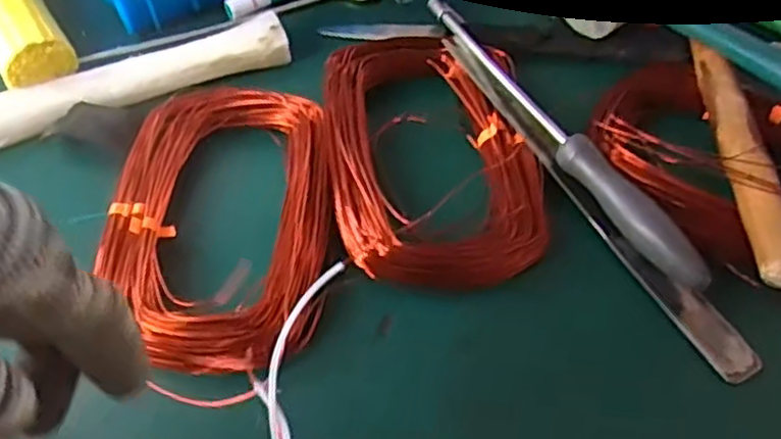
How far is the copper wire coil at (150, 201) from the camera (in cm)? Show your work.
Edge pixels: (213, 87), (211, 374)
Physical size ≈ 15.7 cm
Size in the image = √((213 - 211)² + (374 - 87)²) = 287 px
Focal length ≈ 720 px
Depth = focal length · physical size / size in the image = 720 · 15.7 / 287 = 39.4 cm
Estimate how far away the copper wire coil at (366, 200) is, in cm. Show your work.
Edge pixels: (436, 38), (436, 287)
Physical size ≈ 14.6 cm
Size in the image = 287 - 38 = 249 px
Depth = focal length · physical size / size in the image = 720 · 14.6 / 249 = 42.2 cm
